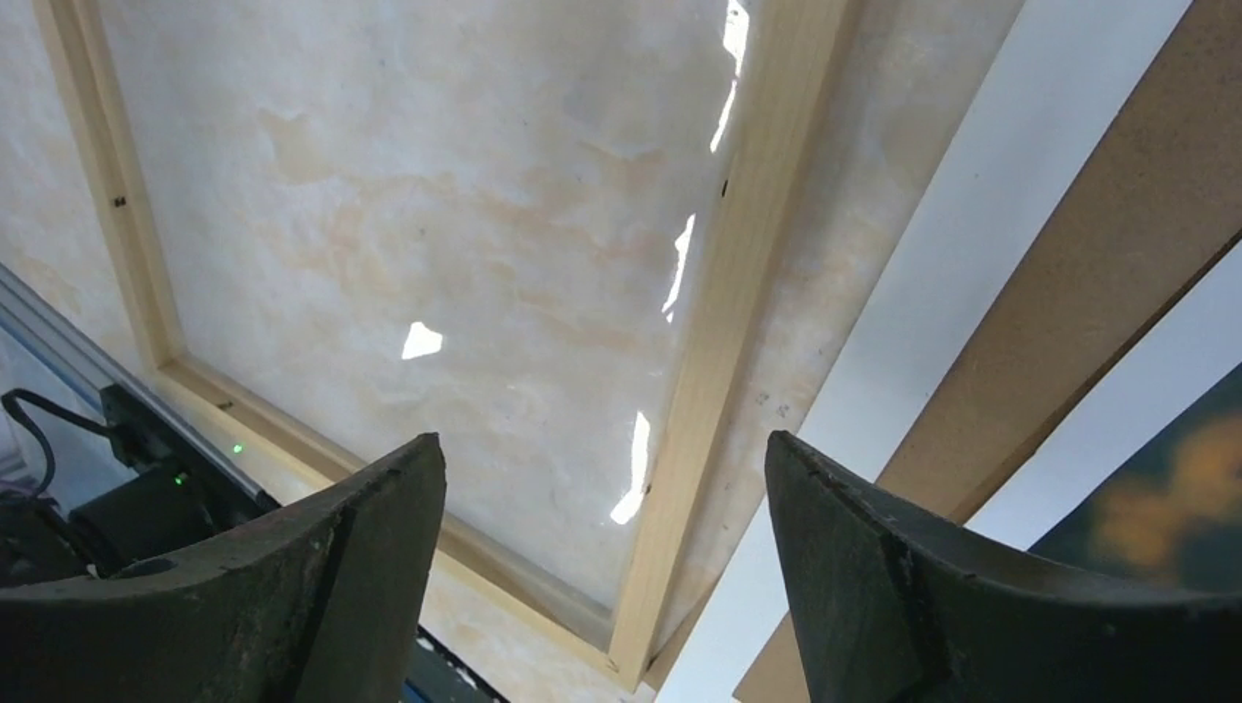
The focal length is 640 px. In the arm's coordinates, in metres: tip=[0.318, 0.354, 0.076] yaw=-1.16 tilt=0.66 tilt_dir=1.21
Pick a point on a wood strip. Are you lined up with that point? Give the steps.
Wood strip: at (153, 292)
Going straight down, the gripper lands at: (686, 367)
Offset right in the image ≈ -0.331 m
Offset up in the image ≈ -0.036 m, after correcting for the viewing angle (in raw pixels, the point is above the landing spot)
Image right, in the arm's axes = (cos(yaw), sin(yaw)) = (cos(-1.16), sin(-1.16)) = (0.399, -0.917)
Image up, in the arm's axes = (-sin(yaw), cos(yaw)) = (0.917, 0.399)
Move = offset right * image right + offset up * image up = -0.331 * (0.399, -0.917) + (-0.036) * (0.917, 0.399) = (-0.165, 0.289) m
Target = tip + move = (0.318, 0.354) + (-0.165, 0.289) = (0.153, 0.643) m
Length of the move = sqrt((-0.165)^2 + 0.289^2) = 0.333 m
Lined up (within 0.02 m)? 0.333 >= 0.02, so no
